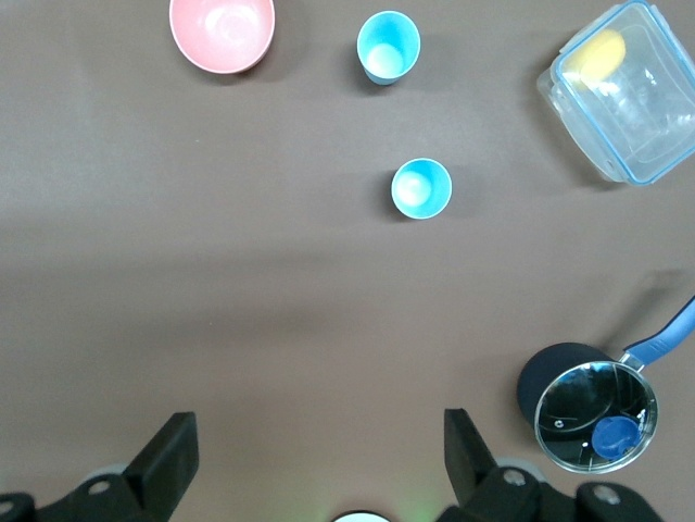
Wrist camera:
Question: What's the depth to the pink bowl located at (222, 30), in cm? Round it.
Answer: About 58 cm

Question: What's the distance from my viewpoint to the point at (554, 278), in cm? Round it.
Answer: About 63 cm

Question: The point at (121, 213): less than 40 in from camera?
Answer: Yes

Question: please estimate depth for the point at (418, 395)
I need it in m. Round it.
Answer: About 0.67 m

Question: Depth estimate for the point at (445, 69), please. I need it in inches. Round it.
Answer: About 23 in

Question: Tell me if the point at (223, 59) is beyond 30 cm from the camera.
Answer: Yes

